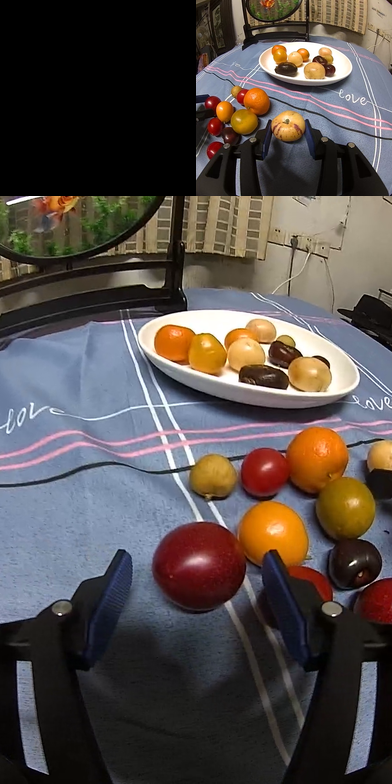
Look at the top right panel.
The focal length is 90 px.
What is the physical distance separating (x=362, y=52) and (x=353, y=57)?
0.492ft

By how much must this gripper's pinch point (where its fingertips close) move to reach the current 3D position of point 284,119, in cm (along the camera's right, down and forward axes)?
(-0.5, -1.3, -2.5)

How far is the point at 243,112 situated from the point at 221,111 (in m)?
0.052

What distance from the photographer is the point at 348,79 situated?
201 mm

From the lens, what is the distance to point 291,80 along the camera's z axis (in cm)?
16.0

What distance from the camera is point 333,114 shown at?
0.467 ft

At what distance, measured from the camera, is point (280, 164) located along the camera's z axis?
9.7 cm

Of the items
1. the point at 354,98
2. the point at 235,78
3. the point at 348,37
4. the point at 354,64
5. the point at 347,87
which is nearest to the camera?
the point at 354,98

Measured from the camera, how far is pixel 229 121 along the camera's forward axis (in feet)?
0.452

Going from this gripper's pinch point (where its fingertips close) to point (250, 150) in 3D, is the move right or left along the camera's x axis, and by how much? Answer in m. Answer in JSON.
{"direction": "left", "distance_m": 0.028}

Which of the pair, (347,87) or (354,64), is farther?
(354,64)

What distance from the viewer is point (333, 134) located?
0.119m

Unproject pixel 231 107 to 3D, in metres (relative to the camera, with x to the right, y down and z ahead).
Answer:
(-0.112, 0.017, 0.138)

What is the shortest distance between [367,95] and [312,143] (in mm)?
179

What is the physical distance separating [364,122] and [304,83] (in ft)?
0.434

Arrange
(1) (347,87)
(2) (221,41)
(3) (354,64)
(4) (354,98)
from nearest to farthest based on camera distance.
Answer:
(4) (354,98) → (1) (347,87) → (3) (354,64) → (2) (221,41)

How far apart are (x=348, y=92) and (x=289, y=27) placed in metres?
1.093

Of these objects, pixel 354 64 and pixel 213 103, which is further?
pixel 354 64

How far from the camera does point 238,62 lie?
27.7 cm

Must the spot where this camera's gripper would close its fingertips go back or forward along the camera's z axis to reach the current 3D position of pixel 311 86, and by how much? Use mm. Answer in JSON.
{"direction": "forward", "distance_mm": 57}

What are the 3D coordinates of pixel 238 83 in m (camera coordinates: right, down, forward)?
(-0.142, -0.036, 0.204)

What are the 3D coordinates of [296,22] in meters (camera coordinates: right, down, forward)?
(0.036, -0.774, 0.716)

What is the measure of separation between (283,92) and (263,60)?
0.393ft

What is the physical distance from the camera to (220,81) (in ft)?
0.712

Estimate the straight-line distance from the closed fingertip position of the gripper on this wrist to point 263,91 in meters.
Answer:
0.063

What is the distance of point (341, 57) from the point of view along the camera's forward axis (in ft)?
0.798

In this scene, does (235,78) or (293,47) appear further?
(293,47)
